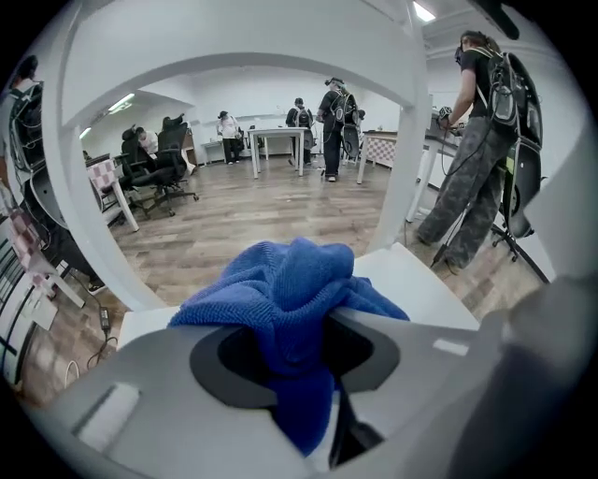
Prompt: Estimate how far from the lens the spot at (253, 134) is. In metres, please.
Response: 1.82 m

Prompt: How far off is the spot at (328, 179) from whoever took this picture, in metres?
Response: 2.16 m

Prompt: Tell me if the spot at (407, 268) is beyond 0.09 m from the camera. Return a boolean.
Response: True

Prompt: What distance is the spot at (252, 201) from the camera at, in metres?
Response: 1.45 m

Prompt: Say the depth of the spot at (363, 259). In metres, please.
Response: 0.18 m

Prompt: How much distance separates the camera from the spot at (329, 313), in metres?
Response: 0.08 m

